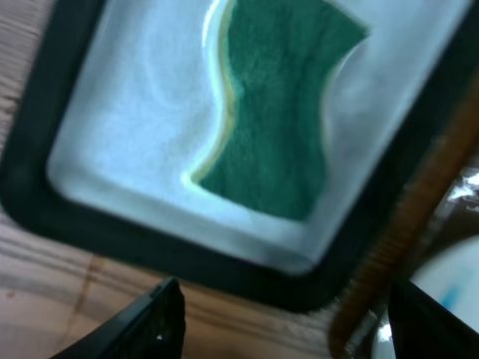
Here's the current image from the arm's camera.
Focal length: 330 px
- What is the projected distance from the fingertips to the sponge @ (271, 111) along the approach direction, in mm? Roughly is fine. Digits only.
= 91
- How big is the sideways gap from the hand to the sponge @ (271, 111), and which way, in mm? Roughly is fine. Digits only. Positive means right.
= -7
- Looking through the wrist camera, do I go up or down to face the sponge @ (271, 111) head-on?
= up
